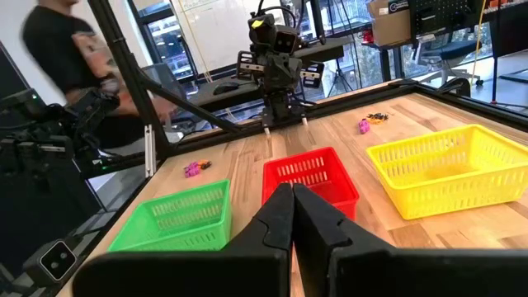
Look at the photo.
Move the end effector until it points at the green basket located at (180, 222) — how far in each direction, sideways and vertical? Round it. -> 16 cm to the left; 21 cm down
if the hand moves 15 cm straight ahead, does it still fall short of the green basket
(yes/no) -> yes
